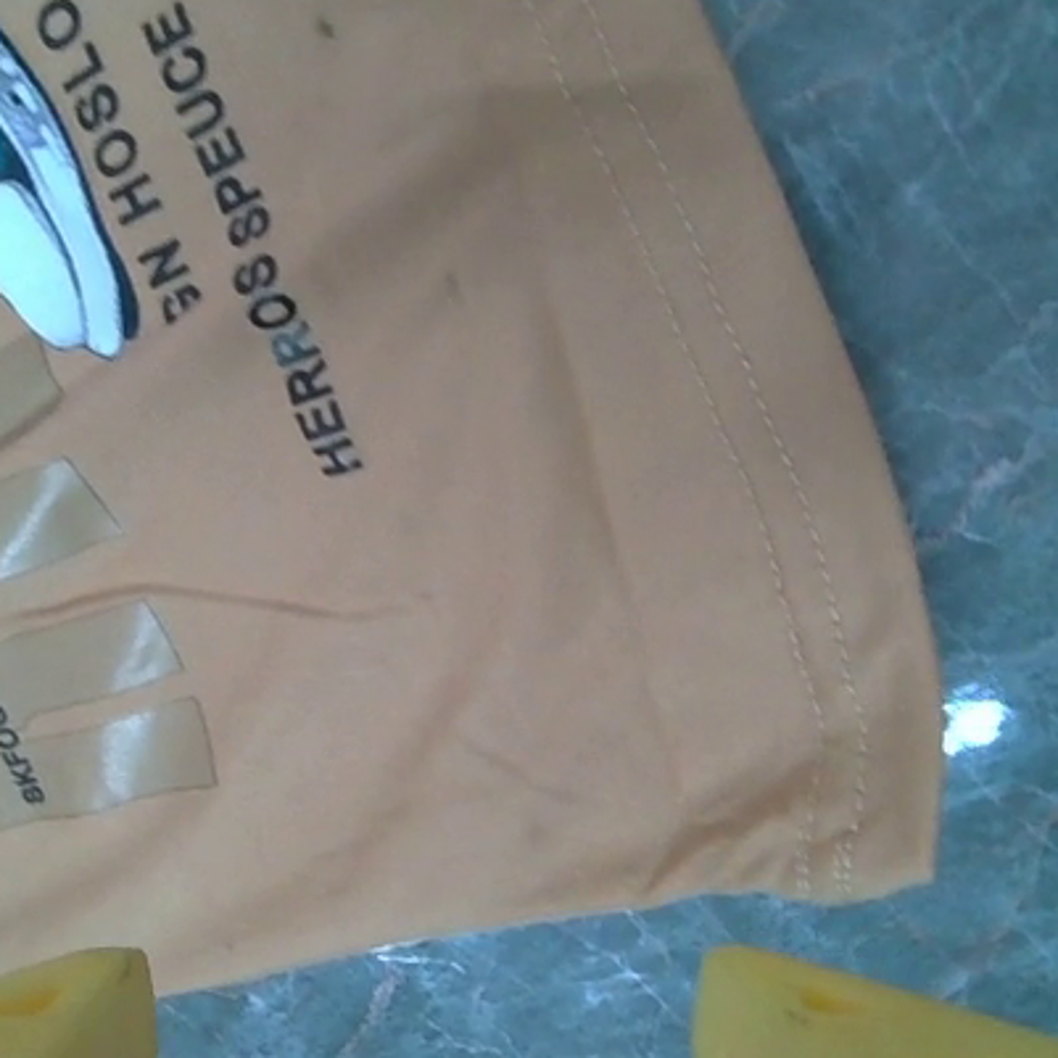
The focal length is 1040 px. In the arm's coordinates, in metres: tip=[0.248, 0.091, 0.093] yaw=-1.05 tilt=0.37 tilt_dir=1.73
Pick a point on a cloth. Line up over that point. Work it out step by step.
Cloth: at (230, 481)
Going straight down, the gripper lands at: (592, 680)
Gap right in the picture ≈ -0.061 m
Gap up in the picture ≈ 0.028 m
Picture right, in the arm's axes = (cos(yaw), sin(yaw)) = (cos(-1.05), sin(-1.05)) = (0.498, -0.867)
Picture up, in the arm's axes = (-sin(yaw), cos(yaw)) = (0.867, 0.498)
Move = gap right · picture right + gap up · picture up = -0.061 · (0.498, -0.867) + 0.028 · (0.867, 0.498) = (-0.006, 0.067) m
Goal = tip + move = (0.248, 0.091) + (-0.006, 0.067) = (0.242, 0.158) m
Distance to move = √((-0.006)² + 0.067²) = 0.067 m
Lined up already (within 0.02 m)? 0.067 ≥ 0.02, so no
